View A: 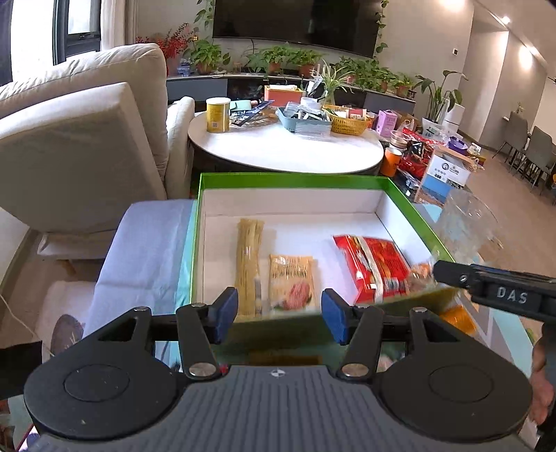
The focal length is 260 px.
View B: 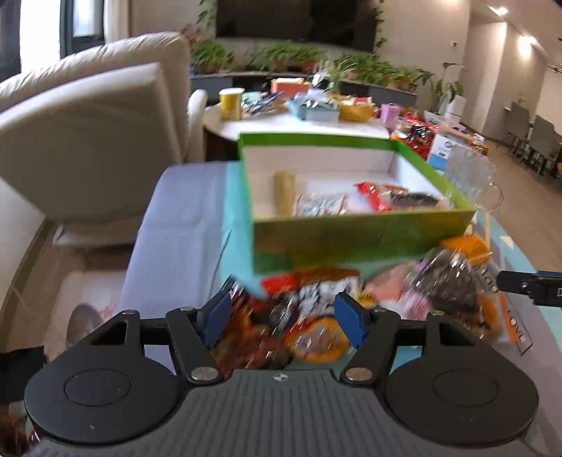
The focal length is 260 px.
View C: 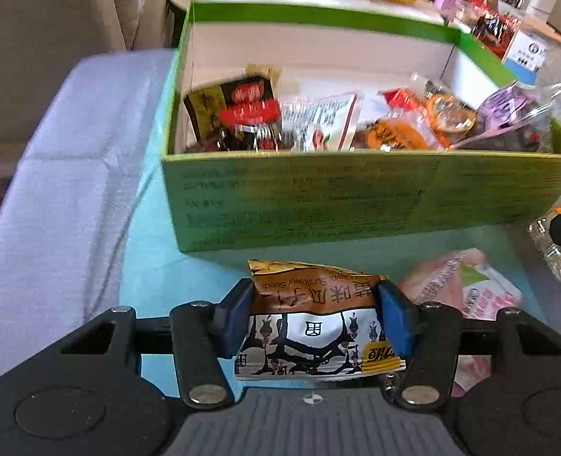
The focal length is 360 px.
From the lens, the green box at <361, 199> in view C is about 0.18m away.
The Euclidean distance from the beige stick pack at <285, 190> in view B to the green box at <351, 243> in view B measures 0.13m.
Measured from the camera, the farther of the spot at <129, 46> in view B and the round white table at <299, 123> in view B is the round white table at <299, 123> in view B.
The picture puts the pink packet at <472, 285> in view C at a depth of 0.16m.
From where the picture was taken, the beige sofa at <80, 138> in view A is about 0.34m away.
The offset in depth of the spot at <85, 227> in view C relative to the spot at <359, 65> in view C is -0.13m.
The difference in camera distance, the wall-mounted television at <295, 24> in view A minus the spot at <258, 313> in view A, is 1.51m.
